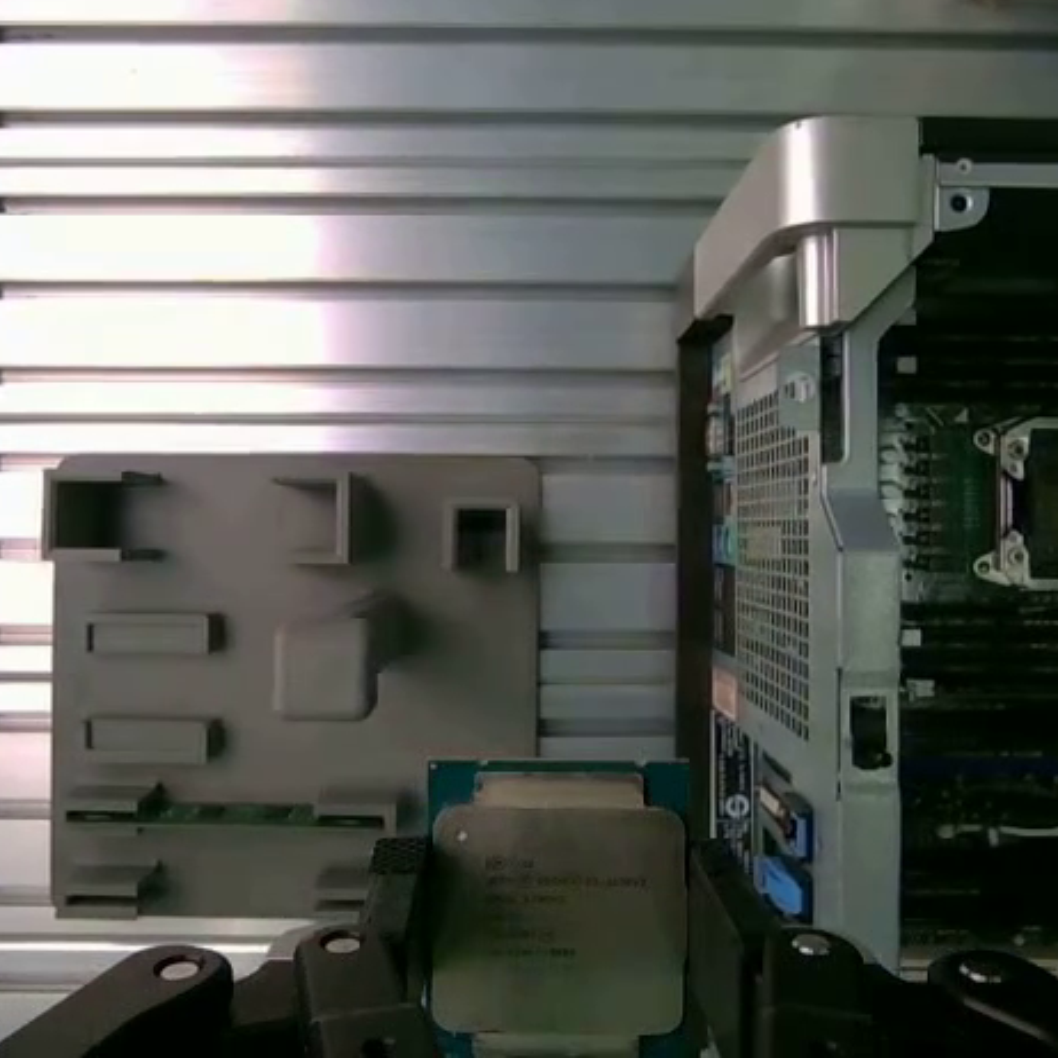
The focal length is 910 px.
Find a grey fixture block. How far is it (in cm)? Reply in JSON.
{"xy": [360, 646], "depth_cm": 26.9}
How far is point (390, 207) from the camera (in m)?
0.417
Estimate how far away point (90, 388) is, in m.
0.416
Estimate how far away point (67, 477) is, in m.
0.372
